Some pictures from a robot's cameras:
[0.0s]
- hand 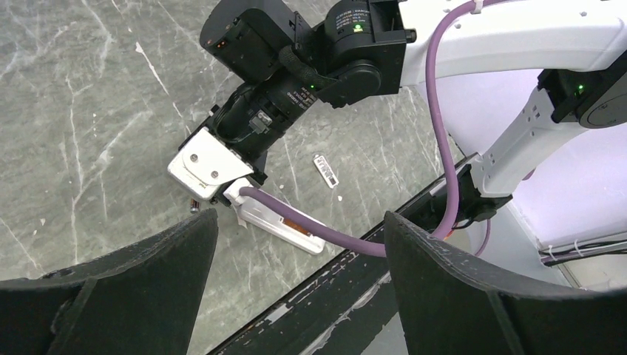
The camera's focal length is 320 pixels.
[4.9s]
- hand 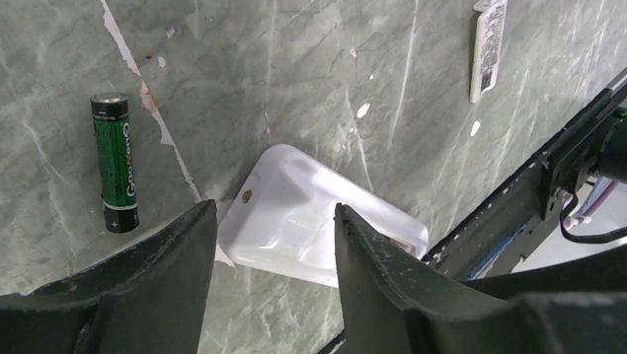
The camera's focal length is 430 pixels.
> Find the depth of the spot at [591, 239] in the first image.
It's roughly 69.8 cm from the lens.
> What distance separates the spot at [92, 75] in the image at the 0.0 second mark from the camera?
Roughly 42.1 cm.
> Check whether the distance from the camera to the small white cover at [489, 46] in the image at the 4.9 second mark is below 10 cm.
nope
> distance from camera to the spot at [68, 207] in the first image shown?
34.6 cm.
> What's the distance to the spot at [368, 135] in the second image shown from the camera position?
About 20.4 cm from the camera.
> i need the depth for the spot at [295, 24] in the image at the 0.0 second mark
The depth is 26.7 cm.
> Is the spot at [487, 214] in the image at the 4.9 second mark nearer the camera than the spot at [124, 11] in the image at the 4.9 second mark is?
nope
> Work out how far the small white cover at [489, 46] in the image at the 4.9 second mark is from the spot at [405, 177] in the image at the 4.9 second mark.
Somewhere around 8.3 cm.
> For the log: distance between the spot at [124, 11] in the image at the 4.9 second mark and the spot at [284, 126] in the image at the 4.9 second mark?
approx 7.3 cm
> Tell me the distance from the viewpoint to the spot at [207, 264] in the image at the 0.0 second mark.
The camera is 13.6 cm from the spot at [207, 264] in the image at the 0.0 second mark.
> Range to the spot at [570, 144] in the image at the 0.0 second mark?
The spot at [570, 144] in the image at the 0.0 second mark sits about 68.7 cm away.
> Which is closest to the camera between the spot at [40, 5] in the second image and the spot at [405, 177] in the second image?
The spot at [40, 5] in the second image is nearer.
